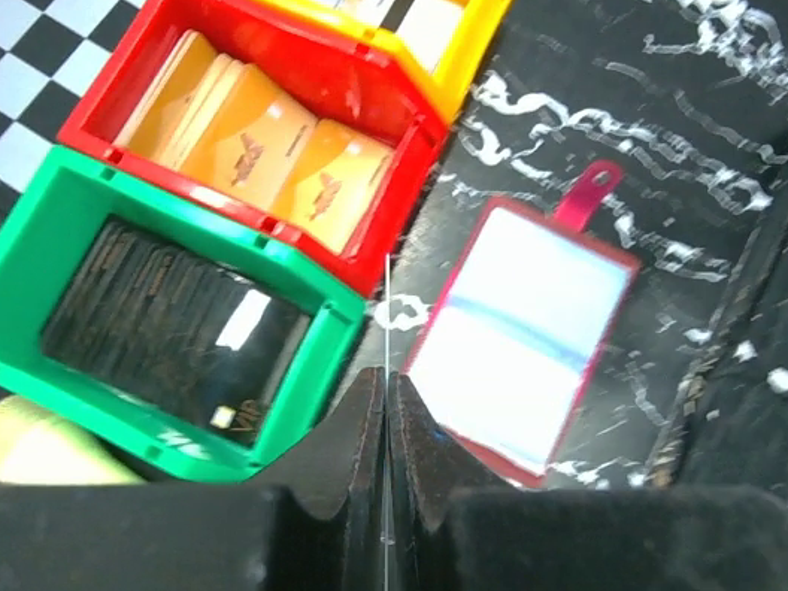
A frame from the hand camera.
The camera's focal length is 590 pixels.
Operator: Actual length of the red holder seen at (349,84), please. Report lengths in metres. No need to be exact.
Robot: Approx. 0.18m
